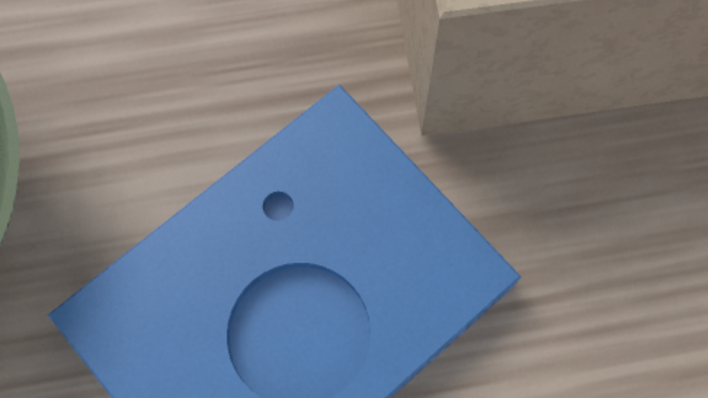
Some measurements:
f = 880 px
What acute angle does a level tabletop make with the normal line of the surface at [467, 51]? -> 0 deg.
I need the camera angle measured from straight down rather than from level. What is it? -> 17 deg.
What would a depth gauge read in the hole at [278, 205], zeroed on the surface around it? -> 0.3cm.
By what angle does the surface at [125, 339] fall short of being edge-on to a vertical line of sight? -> 90 deg.
